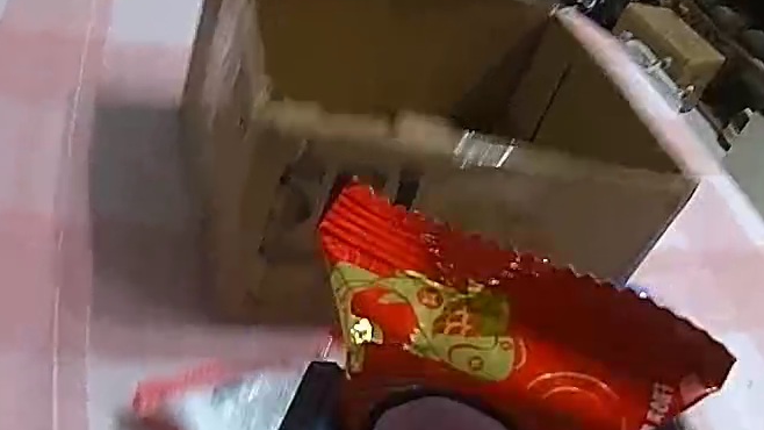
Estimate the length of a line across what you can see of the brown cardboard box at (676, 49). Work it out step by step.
True span ≈ 35.7 cm
Edges: (628, 6), (710, 79)
Span in the image = √((710 − 628)² + (79 − 6)²) = 110 px
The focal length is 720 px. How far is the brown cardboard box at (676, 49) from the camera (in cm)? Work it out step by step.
Distance from the camera = focal length × true span / span in the image = 720 × 35.7 / 110 = 233.7 cm
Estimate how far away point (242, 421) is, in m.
0.272
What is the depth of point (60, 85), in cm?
41.1
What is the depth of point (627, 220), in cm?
39.5
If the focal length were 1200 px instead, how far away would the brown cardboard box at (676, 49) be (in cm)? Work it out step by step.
Distance from the camera = focal length × true span / span in the image = 1200 × 35.7 / 110 = 389.5 cm
